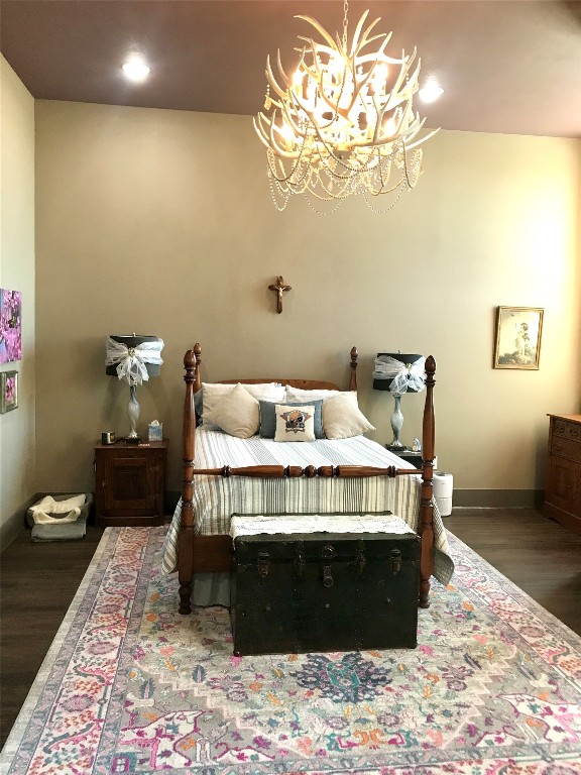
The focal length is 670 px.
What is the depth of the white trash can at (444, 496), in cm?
544.7
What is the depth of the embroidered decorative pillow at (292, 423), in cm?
464.8
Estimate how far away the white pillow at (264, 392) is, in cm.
518.4
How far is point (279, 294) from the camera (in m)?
5.465
